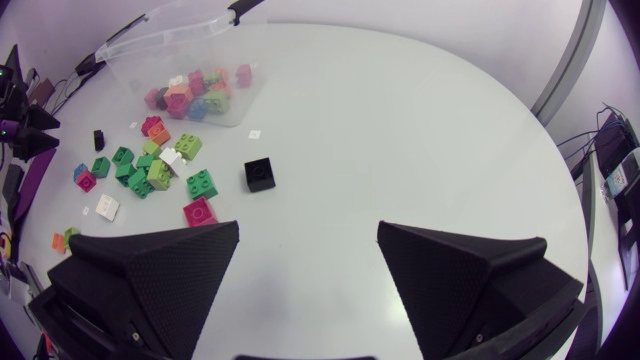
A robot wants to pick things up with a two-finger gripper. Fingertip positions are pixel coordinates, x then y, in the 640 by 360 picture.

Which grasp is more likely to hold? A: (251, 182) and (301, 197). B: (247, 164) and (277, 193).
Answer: B

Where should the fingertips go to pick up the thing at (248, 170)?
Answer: [[240, 183], [282, 173]]

